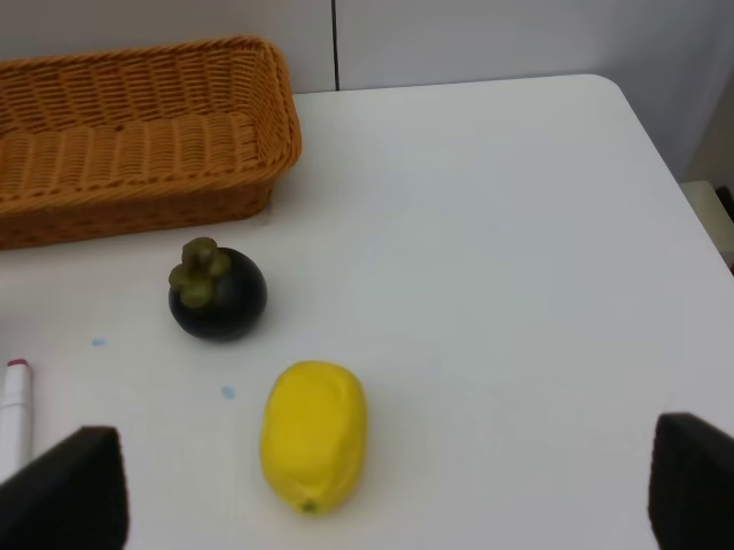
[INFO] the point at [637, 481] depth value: 40 cm.
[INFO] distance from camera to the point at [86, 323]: 49 cm.
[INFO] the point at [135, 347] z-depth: 47 cm.
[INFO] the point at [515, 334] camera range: 47 cm.
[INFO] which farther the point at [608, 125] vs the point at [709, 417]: The point at [608, 125].
